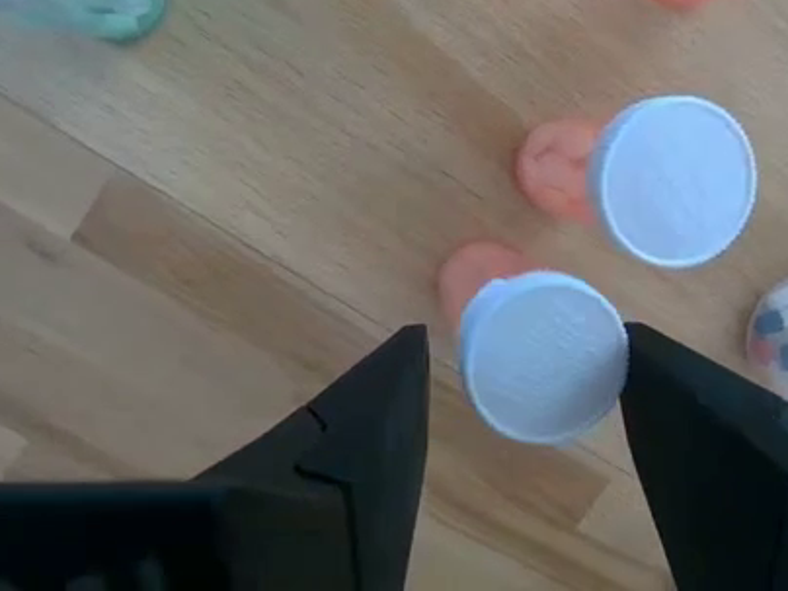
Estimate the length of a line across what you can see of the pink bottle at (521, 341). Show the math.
True size ≈ 2.5 cm
Endpoints: (458, 360), (619, 314)
Size in the image = √((619 − 458)² + (360 − 314)²) = 167 px
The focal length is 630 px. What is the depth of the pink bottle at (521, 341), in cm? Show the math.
Distance = focal length × true size ÷ size in the image = 630 × 2.5 ÷ 167 = 9.4 cm
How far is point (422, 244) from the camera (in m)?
0.154
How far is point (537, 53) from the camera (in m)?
0.153
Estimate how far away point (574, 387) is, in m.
0.096
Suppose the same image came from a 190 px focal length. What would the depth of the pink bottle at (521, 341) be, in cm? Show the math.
Distance = focal length × true size ÷ size in the image = 190 × 2.5 ÷ 167 = 2.8 cm
